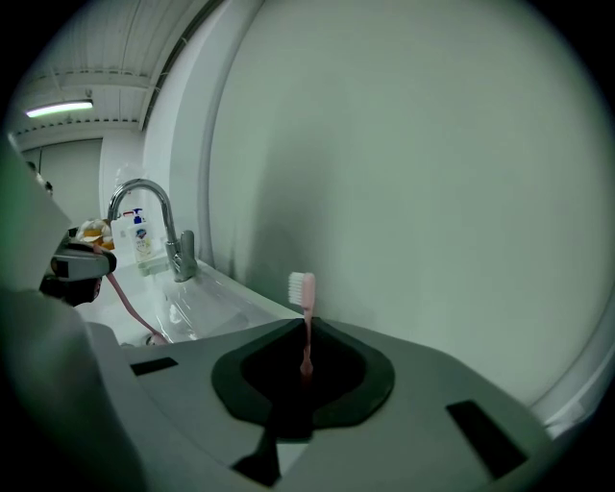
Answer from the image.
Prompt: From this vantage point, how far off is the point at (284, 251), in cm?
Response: I'd say 36.4 centimetres.

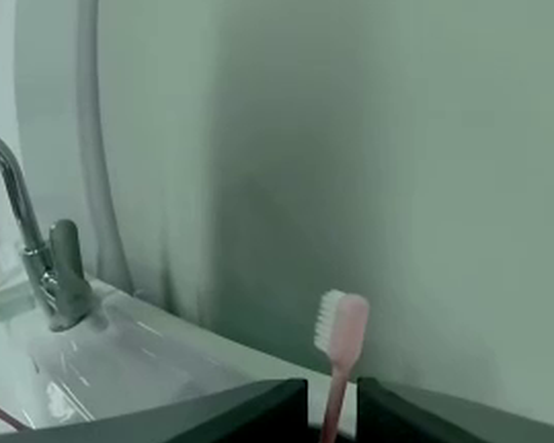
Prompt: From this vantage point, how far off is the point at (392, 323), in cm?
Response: I'd say 29.6 centimetres.

